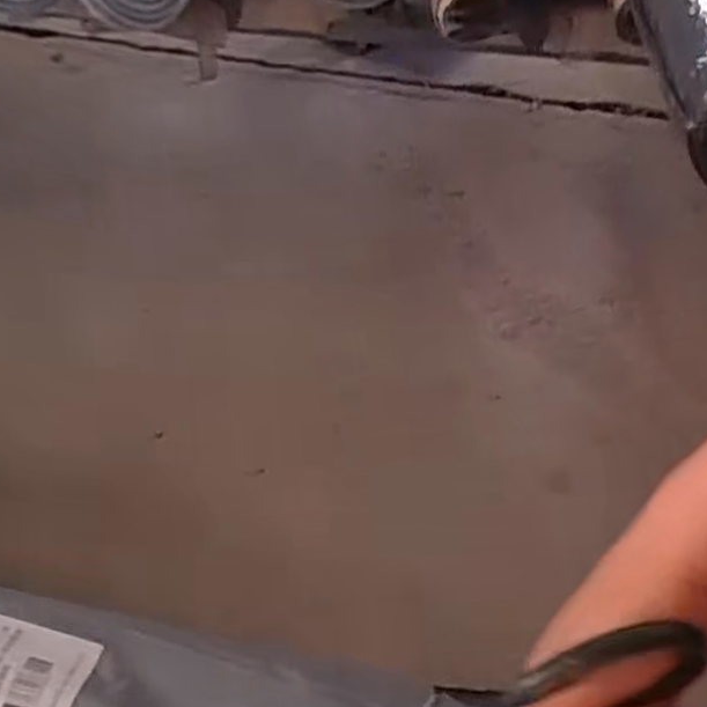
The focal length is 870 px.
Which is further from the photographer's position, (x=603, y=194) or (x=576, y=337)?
(x=603, y=194)

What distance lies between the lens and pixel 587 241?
96.1 centimetres

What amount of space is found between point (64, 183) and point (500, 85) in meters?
0.585

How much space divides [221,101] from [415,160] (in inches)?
10.80

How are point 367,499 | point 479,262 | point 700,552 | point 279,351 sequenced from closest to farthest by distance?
point 700,552, point 367,499, point 279,351, point 479,262

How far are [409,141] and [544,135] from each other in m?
0.175

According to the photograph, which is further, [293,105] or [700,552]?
[293,105]

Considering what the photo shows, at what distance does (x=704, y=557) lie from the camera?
34.6cm

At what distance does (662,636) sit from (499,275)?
614 millimetres

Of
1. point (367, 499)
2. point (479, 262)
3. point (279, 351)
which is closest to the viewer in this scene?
point (367, 499)

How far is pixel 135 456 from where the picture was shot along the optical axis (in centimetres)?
72.9

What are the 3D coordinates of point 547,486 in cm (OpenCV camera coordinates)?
(16.5, 11.4, 73.3)

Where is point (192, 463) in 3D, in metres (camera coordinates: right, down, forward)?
(-0.136, 0.093, 0.728)

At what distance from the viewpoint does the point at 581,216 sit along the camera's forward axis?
0.990 meters

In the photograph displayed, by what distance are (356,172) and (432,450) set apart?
15.57 inches

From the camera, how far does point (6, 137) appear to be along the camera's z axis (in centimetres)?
112.4

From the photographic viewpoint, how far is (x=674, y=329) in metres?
0.853

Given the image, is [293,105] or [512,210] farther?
[293,105]

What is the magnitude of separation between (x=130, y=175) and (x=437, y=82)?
1.392 ft

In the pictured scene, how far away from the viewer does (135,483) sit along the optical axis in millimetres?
715

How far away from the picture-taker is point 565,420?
77.8cm

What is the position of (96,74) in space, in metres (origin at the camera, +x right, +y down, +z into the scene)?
(-0.330, -0.357, 1.130)

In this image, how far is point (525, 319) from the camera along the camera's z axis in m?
0.873
